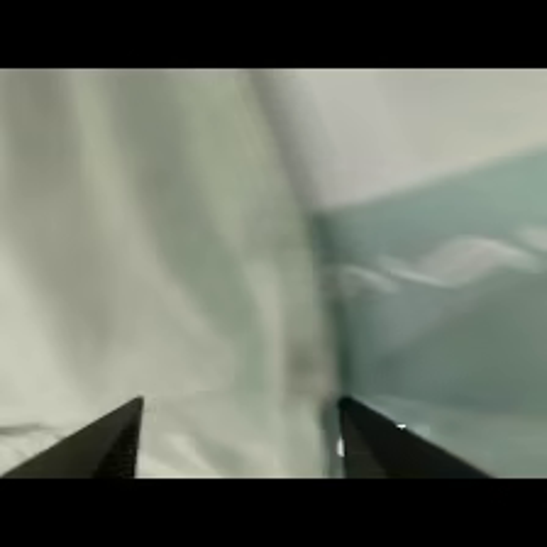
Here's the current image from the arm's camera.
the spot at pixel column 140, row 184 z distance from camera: 0.173 meters
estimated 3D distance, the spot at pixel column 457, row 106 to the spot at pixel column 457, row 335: 0.051 meters
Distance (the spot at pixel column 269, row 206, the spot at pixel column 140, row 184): 0.047 meters
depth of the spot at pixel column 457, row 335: 0.131 meters
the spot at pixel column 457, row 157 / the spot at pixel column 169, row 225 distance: 0.089 meters
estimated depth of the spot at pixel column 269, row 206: 0.148 meters
